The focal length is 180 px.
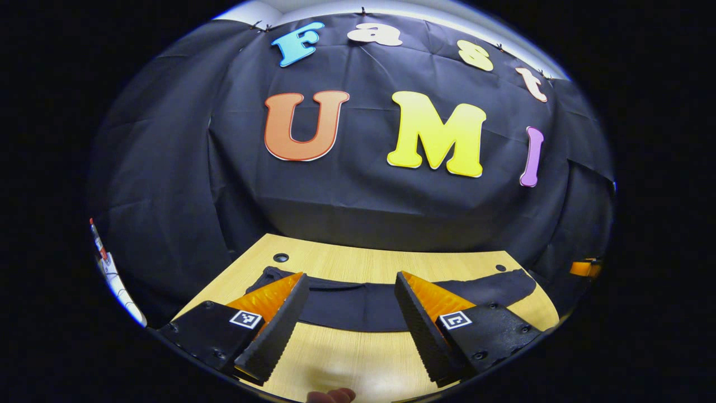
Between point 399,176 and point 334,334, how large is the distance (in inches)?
19.91

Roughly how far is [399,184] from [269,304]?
0.503 metres

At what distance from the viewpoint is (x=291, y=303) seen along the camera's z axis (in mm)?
95

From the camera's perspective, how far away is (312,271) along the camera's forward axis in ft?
1.570

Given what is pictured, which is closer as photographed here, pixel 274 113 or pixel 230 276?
pixel 230 276

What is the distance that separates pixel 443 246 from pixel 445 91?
2.068 ft

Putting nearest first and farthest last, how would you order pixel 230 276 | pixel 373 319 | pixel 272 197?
pixel 373 319, pixel 230 276, pixel 272 197

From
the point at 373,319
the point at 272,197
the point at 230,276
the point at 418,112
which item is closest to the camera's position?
the point at 373,319

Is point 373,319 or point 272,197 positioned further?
point 272,197

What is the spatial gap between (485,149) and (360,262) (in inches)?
23.40

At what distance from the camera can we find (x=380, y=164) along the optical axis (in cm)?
52.2

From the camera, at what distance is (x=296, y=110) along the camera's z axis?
0.495 metres

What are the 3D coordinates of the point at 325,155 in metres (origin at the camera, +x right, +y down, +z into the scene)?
(-0.098, -0.178, 0.530)

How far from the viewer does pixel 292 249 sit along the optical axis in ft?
1.901

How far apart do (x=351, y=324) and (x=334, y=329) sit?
39mm

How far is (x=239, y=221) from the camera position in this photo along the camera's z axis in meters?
0.637

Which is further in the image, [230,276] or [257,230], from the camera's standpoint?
[257,230]

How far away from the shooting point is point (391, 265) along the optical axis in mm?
543

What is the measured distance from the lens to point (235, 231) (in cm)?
64.1

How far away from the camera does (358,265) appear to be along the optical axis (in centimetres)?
53.7

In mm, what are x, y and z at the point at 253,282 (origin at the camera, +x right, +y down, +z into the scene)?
(-280, 237, 383)

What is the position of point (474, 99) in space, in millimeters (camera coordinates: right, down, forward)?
(402, -414, 411)

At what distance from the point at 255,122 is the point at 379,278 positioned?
28.81 inches
